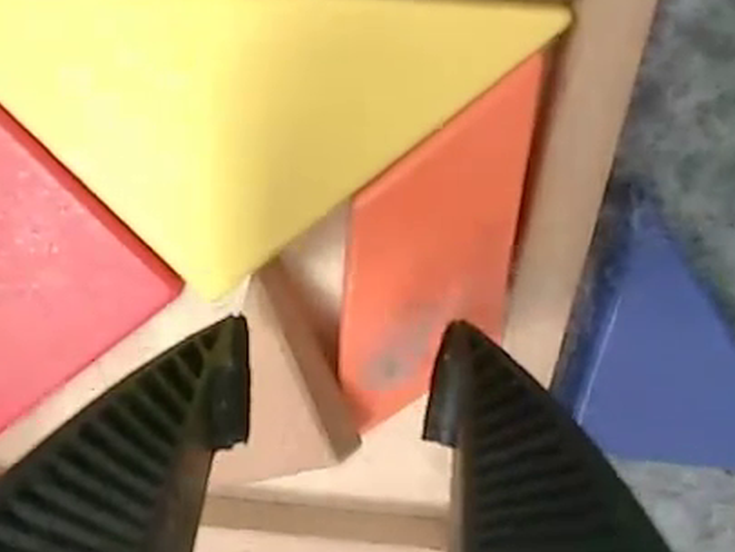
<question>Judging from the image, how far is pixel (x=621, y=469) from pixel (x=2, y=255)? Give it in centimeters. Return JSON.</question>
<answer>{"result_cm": 12}</answer>
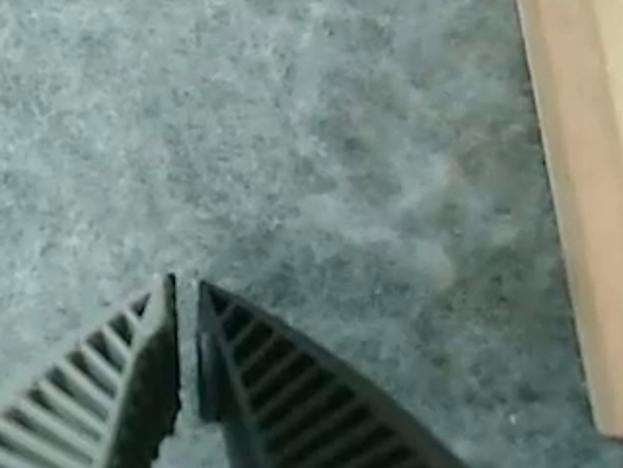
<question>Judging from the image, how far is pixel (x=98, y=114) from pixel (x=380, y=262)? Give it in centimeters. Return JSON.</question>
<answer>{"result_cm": 5}</answer>
